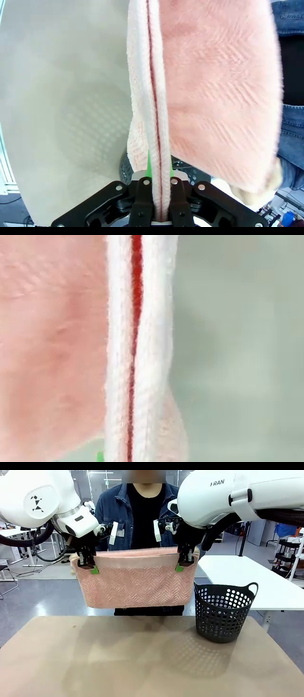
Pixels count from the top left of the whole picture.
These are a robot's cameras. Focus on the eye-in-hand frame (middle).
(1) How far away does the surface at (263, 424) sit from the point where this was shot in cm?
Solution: ~48.5 cm
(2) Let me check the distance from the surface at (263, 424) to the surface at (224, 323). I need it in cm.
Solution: ~14.5 cm
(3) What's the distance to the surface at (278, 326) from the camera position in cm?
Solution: ~45.7 cm
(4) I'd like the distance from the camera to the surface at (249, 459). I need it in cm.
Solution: ~49.8 cm
